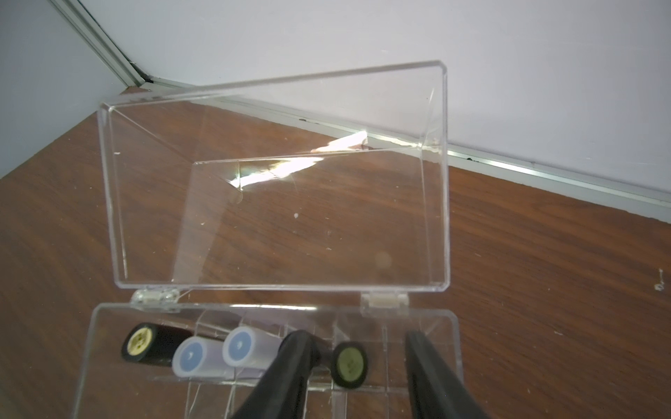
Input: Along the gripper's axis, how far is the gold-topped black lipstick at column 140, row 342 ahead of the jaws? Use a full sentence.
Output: The along-axis distance from the fingertips to the gold-topped black lipstick at column 140, row 342 works out to 2.1 cm.
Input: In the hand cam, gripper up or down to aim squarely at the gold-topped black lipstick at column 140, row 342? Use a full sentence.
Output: In this camera frame, the fingers aim at the gold-topped black lipstick at column 140, row 342 once they move down.
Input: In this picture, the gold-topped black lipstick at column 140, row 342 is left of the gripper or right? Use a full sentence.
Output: Relative to the end effector, the gold-topped black lipstick at column 140, row 342 falls on the left.
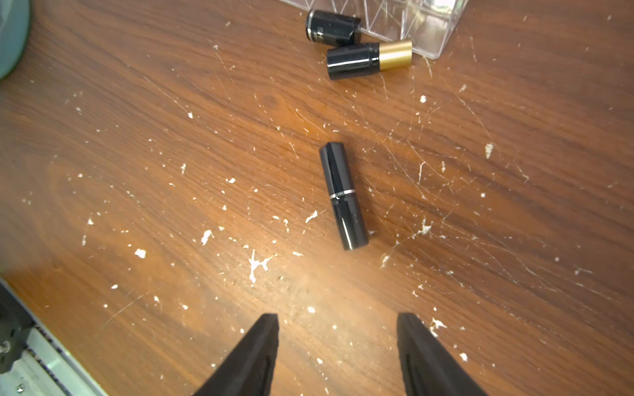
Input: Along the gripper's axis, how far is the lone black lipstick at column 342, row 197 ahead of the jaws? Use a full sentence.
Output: The along-axis distance from the fingertips to the lone black lipstick at column 342, row 197 works out to 8.9 cm.
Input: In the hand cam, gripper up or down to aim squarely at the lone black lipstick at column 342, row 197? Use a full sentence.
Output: In this camera frame, the fingers aim at the lone black lipstick at column 342, row 197 once they move up.
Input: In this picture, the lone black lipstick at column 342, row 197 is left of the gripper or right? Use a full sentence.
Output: Relative to the end effector, the lone black lipstick at column 342, row 197 falls on the right.
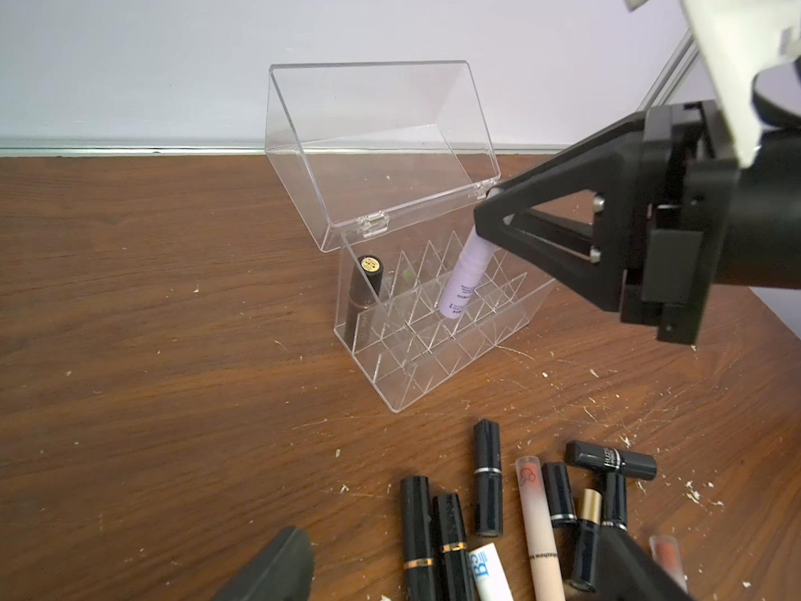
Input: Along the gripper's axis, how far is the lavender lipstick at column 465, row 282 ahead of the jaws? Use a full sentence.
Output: The along-axis distance from the fingertips to the lavender lipstick at column 465, row 282 works out to 14.9 cm.
